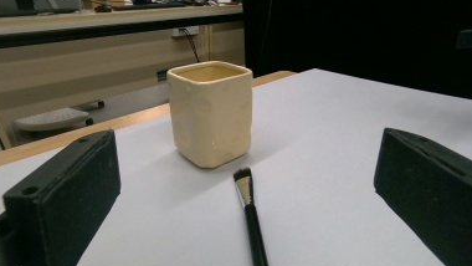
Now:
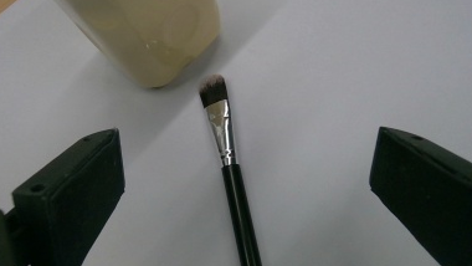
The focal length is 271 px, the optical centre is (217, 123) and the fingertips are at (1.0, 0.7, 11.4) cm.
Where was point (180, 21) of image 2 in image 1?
[232, 129]
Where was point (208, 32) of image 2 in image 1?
[243, 145]
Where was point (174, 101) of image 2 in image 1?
[216, 178]
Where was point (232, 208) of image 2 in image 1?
[250, 229]
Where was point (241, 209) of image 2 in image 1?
[257, 230]
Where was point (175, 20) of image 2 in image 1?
[230, 127]
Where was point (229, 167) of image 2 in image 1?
[249, 206]
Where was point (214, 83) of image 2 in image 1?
[244, 169]
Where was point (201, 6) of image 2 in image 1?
[243, 126]
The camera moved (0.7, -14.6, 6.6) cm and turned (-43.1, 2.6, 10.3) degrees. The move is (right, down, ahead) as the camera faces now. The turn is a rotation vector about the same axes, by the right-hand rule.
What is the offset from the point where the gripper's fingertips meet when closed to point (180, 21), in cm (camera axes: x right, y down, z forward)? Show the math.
Same point in image 1: (232, 129)
Lens distortion: small
Without the rotation = (232, 129) rotated by (43.1, -2.6, -10.3) degrees = (200, -121)
Shift in y = -121 - 21 = -142 px
Pixels from centre = -121 - 123 = -244 px
Depth = (focal length * move down - pixels from centre * move ahead) / shift = (271 * (-14.6) - (-244) * 6.6) / (-142) = (-3956.6 - (-1610.4)) / (-142) = -2346.2 / (-142) = 16.5 cm
Right of the camera = (x - centre x) * depth / focal length = (180 - 217) * 16.5 / 271 = -2.3 cm
Down from the camera = (y - centre y) * depth / focal length = (21 - 123) * 16.5 / 271 = -6.2 cm
From the fingertips = (right, down, depth) - fingertips = (-2.3, -6.2, 16.5) - (1.0, 0.7, 11.4) = (-3.3, -6.9, 5.1) cm
Between the fingers? no
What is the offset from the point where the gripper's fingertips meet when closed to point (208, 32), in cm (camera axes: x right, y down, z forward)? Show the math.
Same point in image 1: (243, 145)
Lens distortion: small
Without the rotation = (243, 145) rotated by (43.1, -2.6, -10.3) degrees = (217, -97)
Shift in y = -97 - 32 = -129 px
Pixels from centre = -97 - 123 = -220 px
Depth = (focal length * move down - pixels from centre * move ahead) / shift = (271 * (-14.6) - (-220) * 6.6) / (-129) = (-3956.6 - (-1452)) / (-129) = -2504.6 / (-129) = 19.4 cm
Right of the camera = (x - centre x) * depth / focal length = (208 - 217) * 19.4 / 271 = -0.6 cm
Down from the camera = (y - centre y) * depth / focal length = (32 - 123) * 19.4 / 271 = -6.5 cm
From the fingertips = (right, down, depth) - fingertips = (-0.6, -6.5, 19.4) - (1.0, 0.7, 11.4) = (-1.6, -7.2, 8.0) cm
Between the fingers? no
